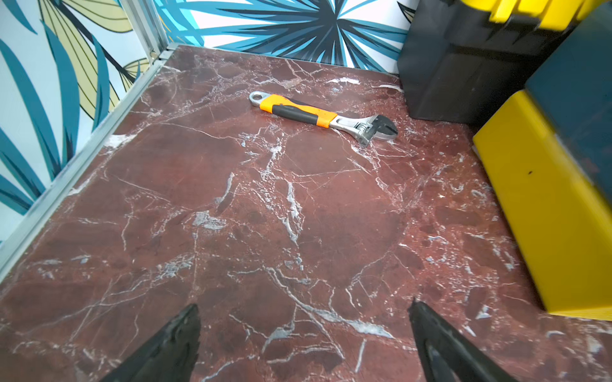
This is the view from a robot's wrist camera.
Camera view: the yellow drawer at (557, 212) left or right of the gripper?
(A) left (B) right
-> B
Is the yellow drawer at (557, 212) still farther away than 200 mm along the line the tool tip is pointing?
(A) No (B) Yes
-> A
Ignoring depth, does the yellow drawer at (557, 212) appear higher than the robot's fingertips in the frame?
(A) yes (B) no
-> A
